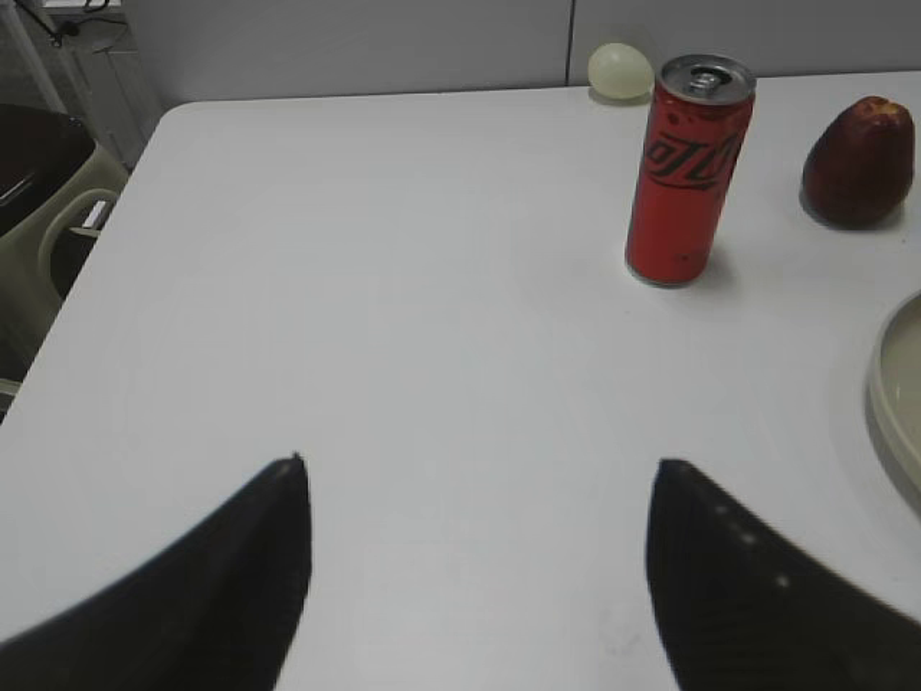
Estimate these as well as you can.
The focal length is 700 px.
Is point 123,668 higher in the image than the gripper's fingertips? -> No.
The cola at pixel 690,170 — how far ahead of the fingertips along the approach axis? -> About 299 millimeters along the axis.
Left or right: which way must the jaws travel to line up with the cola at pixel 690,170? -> Looks like right.
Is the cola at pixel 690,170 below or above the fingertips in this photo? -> The cola at pixel 690,170 appears above the fingertips in the photo.
